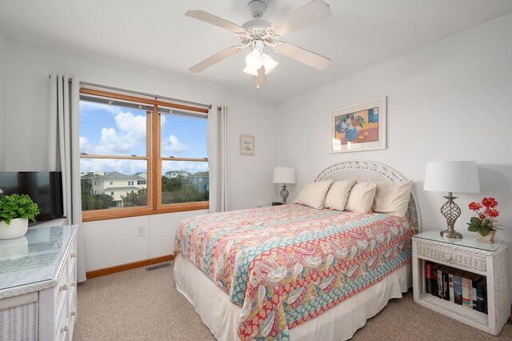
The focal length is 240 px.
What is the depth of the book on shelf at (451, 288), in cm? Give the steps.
Opposite edges: (450, 271), (451, 302)
Real size ≈ 28.6 cm
Size in the image = √((451 - 450)² + (302 - 271)²) = 31 px
Distance = focal length × real size / size in the image = 240 × 28.6 / 31 = 221.4 cm
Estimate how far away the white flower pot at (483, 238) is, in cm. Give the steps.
Opposite edges: (473, 234), (496, 232)
Real size ≈ 19.4 cm
Size in the image = √((496 - 473)² + (234 - 232)²) = 23 px
Distance = focal length × real size / size in the image = 240 × 19.4 / 23 = 202.4 cm
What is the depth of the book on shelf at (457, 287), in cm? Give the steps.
Opposite edges: (458, 269), (456, 303)
Real size ≈ 30.9 cm
Size in the image = √((458 - 456)² + (303 - 269)²) = 34 px
Distance = focal length × real size / size in the image = 240 × 30.9 / 34 = 218.1 cm
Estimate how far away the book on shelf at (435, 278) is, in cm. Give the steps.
Opposite edges: (436, 263), (437, 296)
Real size ≈ 31.9 cm
Size in the image = √((437 - 436)² + (296 - 263)²) = 33 px
Distance = focal length × real size / size in the image = 240 × 31.9 / 33 = 232.0 cm
